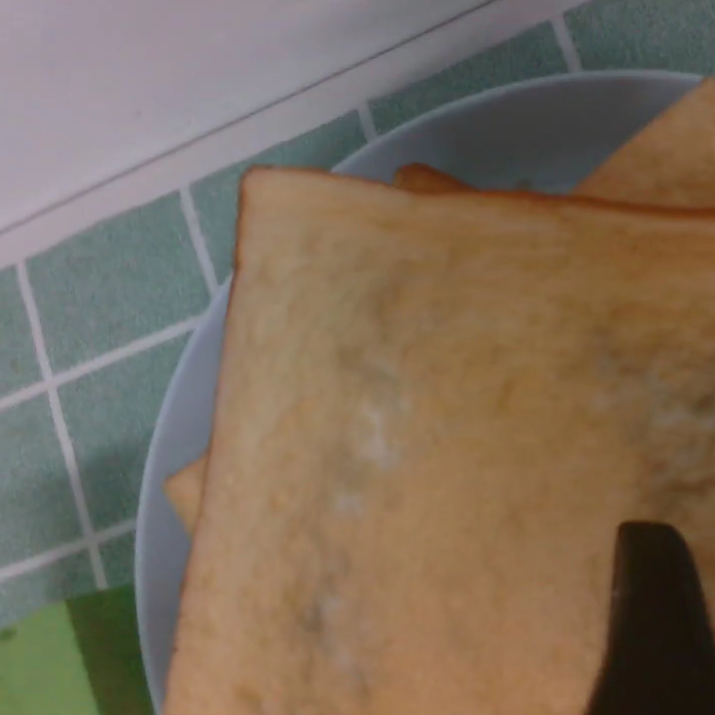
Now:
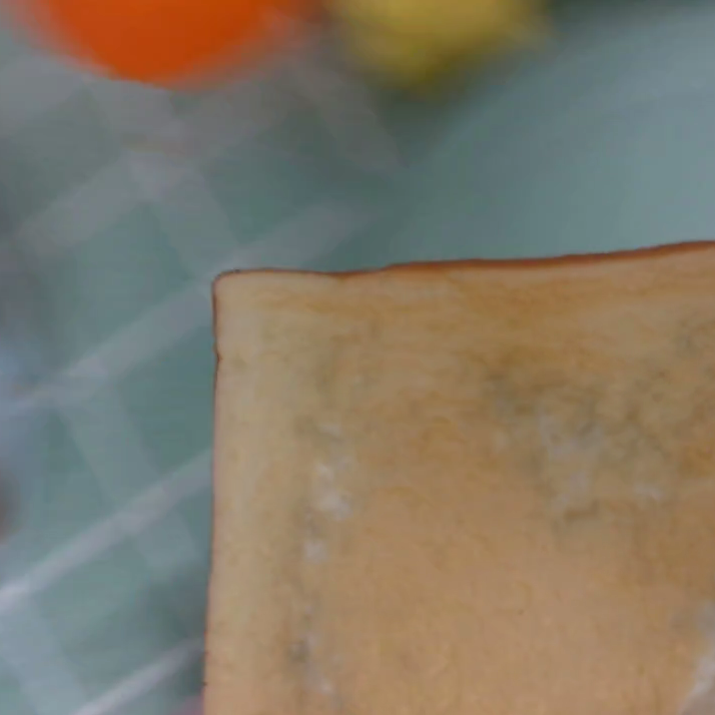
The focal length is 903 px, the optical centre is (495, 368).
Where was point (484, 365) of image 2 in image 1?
moved
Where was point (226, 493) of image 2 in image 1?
moved
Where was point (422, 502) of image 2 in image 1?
moved
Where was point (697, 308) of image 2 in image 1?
moved
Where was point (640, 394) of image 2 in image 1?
moved
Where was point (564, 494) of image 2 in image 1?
moved
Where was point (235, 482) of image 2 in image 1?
moved
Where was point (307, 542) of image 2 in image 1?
moved
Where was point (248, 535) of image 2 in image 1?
moved
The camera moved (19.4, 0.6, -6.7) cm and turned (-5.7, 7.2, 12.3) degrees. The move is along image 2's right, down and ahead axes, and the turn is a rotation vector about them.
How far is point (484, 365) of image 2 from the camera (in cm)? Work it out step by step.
Same point in image 1: it moved, so can't triangulate
Depth by eye ≈ 11.7 cm
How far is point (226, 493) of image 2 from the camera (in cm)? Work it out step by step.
Same point in image 1: it moved, so can't triangulate
Depth by eye ≈ 12.3 cm
